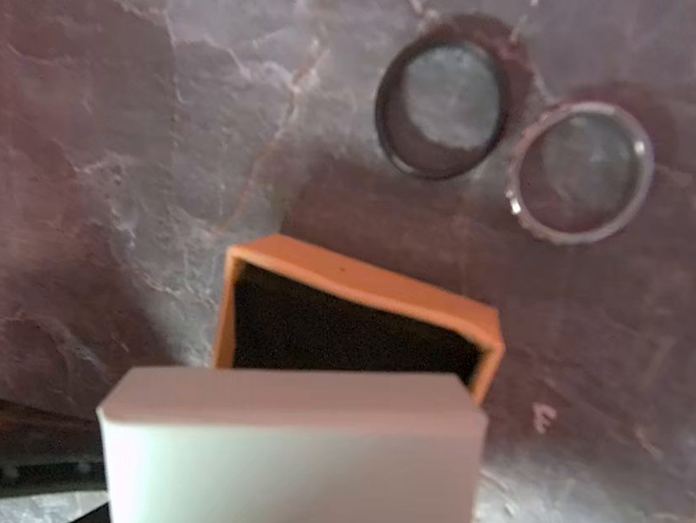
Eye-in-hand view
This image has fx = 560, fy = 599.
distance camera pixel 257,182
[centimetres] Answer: The camera is 12.1 centimetres from pixel 257,182.
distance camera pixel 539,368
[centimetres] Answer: The camera is 11.6 centimetres from pixel 539,368.
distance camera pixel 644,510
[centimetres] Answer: The camera is 11.6 centimetres from pixel 644,510.
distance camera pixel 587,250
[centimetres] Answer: The camera is 11.1 centimetres from pixel 587,250.
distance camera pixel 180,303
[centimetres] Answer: The camera is 12.9 centimetres from pixel 180,303.
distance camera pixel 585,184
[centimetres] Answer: The camera is 11.0 centimetres from pixel 585,184.
